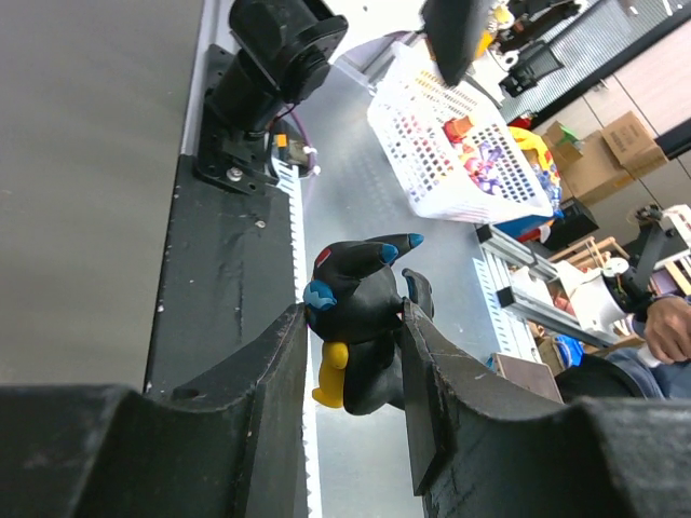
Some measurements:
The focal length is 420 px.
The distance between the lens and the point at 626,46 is 152.1 inches.
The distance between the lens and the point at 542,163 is 107.9 inches.
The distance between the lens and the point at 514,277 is 29.6 inches.
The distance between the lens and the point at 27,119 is 11.4 inches.
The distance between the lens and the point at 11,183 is 10.3 inches.
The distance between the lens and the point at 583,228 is 138.3 inches.
